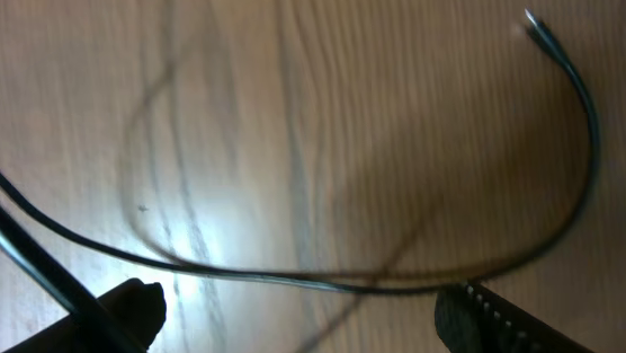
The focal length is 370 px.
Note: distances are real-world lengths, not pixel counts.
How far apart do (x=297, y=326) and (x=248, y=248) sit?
52 mm

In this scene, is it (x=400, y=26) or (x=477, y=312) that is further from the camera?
(x=400, y=26)

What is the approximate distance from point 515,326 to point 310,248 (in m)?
0.144

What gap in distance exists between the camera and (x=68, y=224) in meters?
0.217

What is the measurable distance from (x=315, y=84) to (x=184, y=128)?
0.082m

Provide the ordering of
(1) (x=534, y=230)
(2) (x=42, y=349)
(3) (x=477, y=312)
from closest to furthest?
(2) (x=42, y=349), (3) (x=477, y=312), (1) (x=534, y=230)

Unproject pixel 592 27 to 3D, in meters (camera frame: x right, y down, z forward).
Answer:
(0.156, -0.083, 0.206)

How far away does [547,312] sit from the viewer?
0.669ft

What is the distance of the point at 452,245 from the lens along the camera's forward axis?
207mm

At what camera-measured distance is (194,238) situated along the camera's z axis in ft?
0.698

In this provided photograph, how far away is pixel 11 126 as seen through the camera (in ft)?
0.721

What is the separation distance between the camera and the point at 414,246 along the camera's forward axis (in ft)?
0.681

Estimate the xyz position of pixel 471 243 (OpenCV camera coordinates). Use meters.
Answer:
(0.088, 0.037, 0.206)

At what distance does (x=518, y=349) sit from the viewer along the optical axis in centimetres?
7.1

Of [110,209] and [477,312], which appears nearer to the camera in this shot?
[477,312]

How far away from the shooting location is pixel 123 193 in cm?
21.5

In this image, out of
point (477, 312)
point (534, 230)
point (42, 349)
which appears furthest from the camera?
point (534, 230)

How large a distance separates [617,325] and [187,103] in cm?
27.0

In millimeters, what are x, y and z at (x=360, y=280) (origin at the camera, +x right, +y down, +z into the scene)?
(27, 59, 209)

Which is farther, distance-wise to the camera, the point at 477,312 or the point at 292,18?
the point at 292,18

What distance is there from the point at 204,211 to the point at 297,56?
0.346ft

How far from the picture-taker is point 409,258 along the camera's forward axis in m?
0.208

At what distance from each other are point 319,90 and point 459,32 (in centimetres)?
8.7
